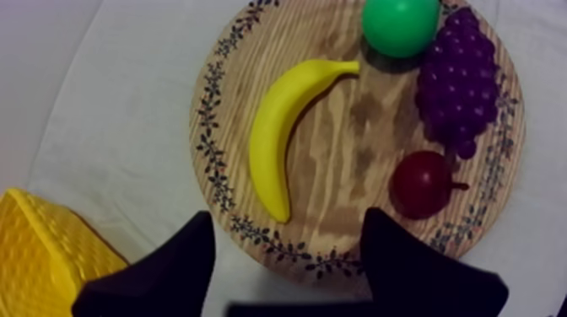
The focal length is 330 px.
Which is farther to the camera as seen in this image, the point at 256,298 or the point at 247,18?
the point at 247,18

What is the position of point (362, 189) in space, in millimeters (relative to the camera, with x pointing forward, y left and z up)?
(285, -71, -25)

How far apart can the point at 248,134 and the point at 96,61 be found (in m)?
0.296

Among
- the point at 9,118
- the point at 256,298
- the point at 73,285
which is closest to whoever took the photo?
the point at 73,285

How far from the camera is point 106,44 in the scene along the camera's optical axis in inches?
16.56

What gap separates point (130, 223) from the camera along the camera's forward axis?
0.355 metres

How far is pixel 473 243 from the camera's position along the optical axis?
0.768ft

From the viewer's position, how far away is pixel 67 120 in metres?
0.424

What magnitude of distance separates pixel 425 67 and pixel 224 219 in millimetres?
231

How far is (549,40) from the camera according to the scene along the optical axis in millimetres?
239

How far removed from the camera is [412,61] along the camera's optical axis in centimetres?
28.9

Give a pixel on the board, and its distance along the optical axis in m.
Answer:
(346,169), 0.293 m

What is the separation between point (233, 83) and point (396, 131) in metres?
0.171

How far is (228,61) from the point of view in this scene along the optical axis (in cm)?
33.7

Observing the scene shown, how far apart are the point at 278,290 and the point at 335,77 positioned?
20.7cm

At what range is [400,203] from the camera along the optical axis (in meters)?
0.249

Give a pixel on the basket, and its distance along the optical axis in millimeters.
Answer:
(43, 260), 363 millimeters

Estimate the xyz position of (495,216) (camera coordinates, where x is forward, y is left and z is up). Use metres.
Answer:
(0.232, -0.181, -0.047)

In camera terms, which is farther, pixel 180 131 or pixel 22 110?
pixel 22 110

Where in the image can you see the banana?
[278, 139]
